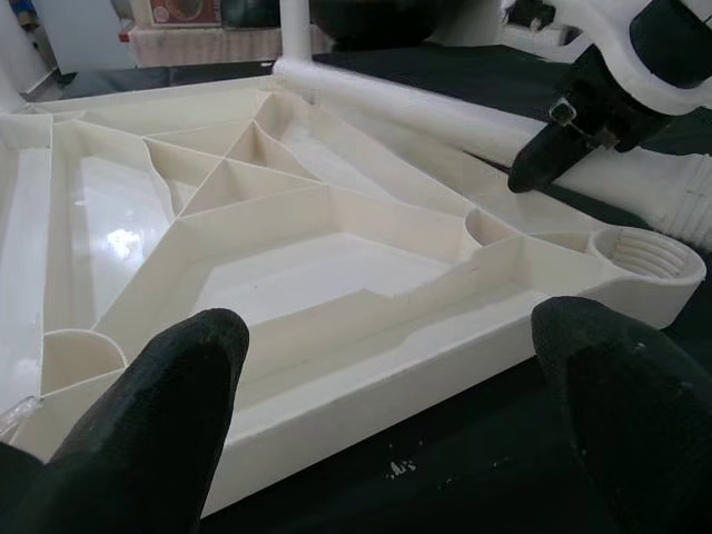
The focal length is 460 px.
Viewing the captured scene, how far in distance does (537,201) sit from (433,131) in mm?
106

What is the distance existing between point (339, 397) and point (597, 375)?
105 millimetres

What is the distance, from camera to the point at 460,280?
229 mm

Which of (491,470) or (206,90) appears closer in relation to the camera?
(491,470)

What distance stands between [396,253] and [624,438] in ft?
0.723

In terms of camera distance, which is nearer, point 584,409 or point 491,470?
point 584,409

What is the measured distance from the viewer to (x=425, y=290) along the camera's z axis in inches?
8.63

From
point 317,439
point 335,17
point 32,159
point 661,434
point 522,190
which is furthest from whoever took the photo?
point 335,17

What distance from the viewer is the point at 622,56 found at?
0.203 metres

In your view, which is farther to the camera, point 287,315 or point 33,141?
point 33,141

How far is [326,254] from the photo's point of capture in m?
0.284

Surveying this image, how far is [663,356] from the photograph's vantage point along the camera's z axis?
68mm

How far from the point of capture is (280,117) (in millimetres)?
495

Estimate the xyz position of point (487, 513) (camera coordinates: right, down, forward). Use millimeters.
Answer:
(50, 97, 174)

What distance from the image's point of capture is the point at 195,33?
109.6cm

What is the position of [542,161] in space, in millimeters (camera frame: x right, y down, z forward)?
(108, -62, 264)

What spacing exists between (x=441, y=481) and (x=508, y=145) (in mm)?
218

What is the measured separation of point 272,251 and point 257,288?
3.8 cm

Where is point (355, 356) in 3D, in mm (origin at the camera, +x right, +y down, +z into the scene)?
(-2, 40, 201)

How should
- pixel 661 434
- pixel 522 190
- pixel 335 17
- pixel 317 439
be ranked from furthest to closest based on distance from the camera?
pixel 335 17 > pixel 522 190 > pixel 317 439 > pixel 661 434

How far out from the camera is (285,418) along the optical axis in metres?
0.156

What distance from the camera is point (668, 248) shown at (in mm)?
241

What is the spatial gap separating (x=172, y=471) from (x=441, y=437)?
141 mm
